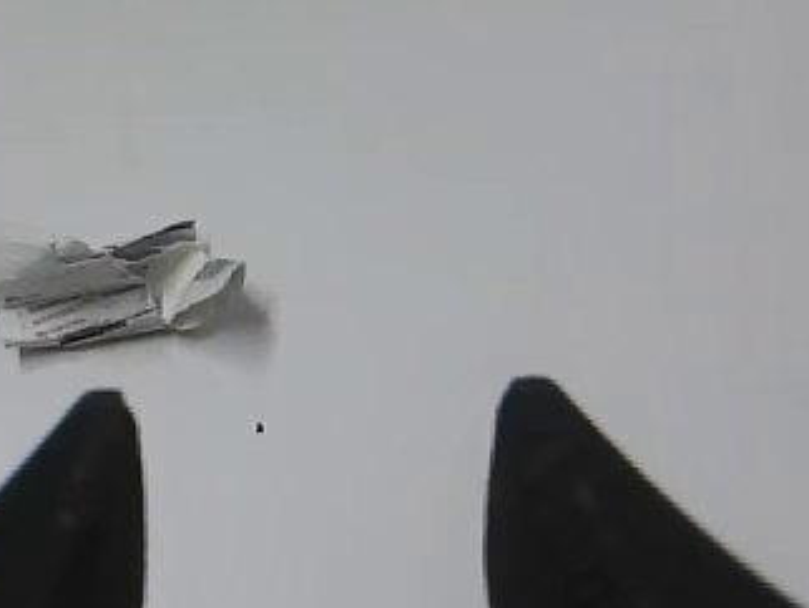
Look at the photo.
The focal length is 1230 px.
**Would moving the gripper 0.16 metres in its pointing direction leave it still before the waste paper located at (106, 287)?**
yes

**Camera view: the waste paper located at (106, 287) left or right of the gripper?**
The waste paper located at (106, 287)? left.

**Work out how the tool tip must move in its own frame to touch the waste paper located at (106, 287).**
The gripper should go 0.063 metres left, 0.104 metres down and 0.247 metres forward.

